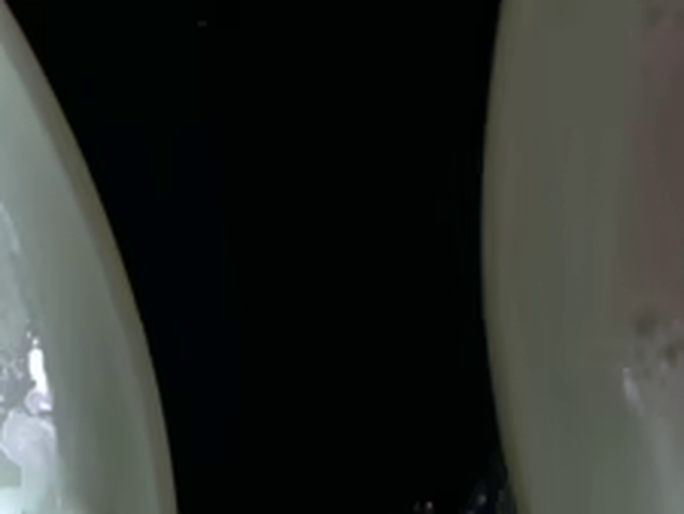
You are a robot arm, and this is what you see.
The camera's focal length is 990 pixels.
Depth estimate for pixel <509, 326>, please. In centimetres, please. It's 9.6 cm away.
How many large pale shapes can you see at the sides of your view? There are two of them.
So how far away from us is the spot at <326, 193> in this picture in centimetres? About 9.6 cm from the camera.
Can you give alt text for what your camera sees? A blurry close-up of pale, curved, glossy surfaces on either side of a nearly black gap.
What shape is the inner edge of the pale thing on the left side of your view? A smooth curve
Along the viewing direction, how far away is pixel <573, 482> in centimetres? 9.9 cm, roughly.
